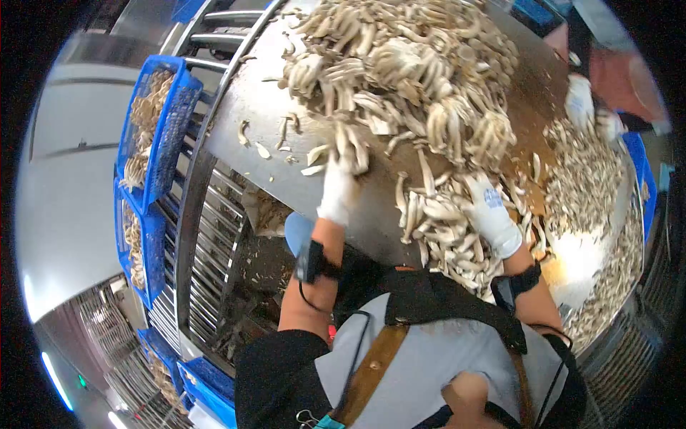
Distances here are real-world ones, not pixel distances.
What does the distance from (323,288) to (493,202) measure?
320 millimetres

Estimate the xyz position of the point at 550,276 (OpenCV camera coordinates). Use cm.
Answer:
(60.0, 16.7, 43.6)

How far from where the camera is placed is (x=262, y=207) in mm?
1026

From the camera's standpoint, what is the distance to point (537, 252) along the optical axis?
1.419 feet

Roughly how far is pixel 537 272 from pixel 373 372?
314mm

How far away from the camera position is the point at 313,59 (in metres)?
0.38

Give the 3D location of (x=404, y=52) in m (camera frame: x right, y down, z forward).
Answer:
(0.097, -0.300, 0.295)

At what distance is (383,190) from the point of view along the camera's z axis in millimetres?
510

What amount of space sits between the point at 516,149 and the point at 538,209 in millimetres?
169

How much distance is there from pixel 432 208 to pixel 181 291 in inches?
46.18

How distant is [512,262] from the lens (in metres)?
0.29

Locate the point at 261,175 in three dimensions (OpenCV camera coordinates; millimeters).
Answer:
(-249, -127, 571)

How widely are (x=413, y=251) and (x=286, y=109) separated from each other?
19.19 inches

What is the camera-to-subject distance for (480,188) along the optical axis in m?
0.32

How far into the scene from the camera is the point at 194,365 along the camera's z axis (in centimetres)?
76.3

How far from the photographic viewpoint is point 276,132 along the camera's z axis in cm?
52.7

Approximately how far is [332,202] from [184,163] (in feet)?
2.16

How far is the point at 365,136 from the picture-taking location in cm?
49.3
